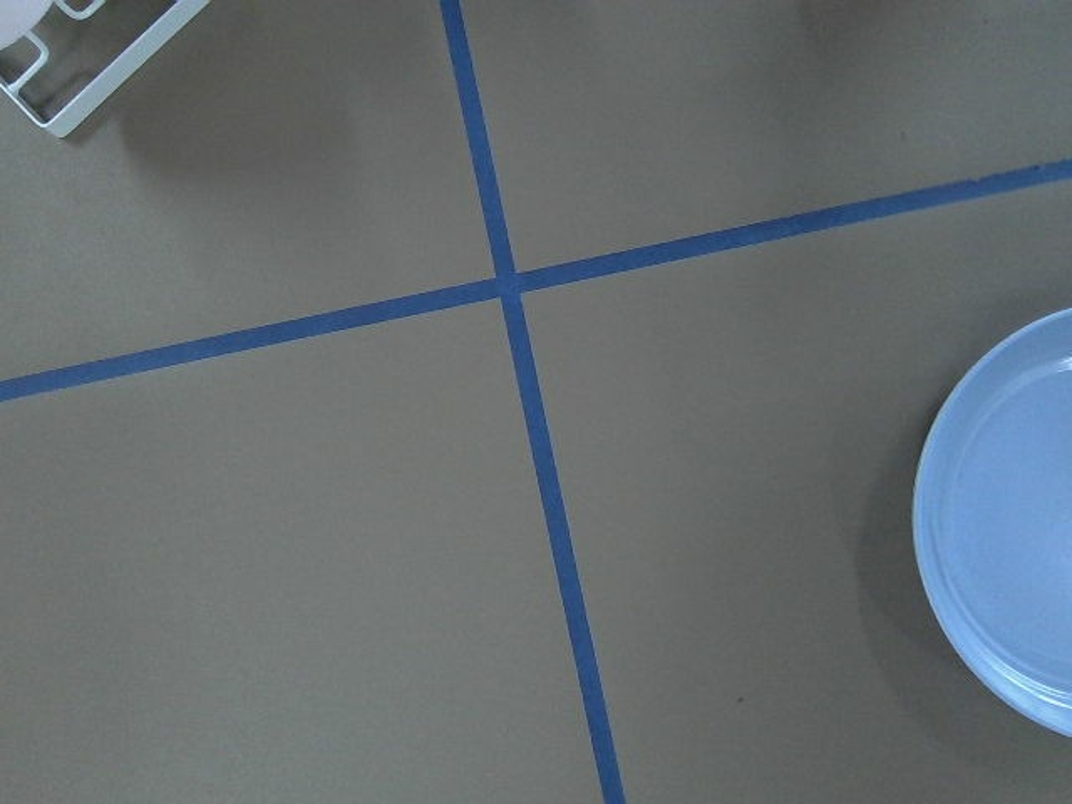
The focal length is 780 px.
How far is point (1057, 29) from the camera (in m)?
0.382
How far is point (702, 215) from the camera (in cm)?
38.1
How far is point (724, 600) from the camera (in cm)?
37.2
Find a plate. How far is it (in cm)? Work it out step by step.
Pixel: (1007, 518)
Edge pixels: (991, 349), (991, 690)
Span in the image = 690 - 349 = 341 px
Physical span ≈ 15.3 cm
Distance from the camera = focal length * physical span / span in the image = 780 * 15.3 / 341 = 35.0 cm
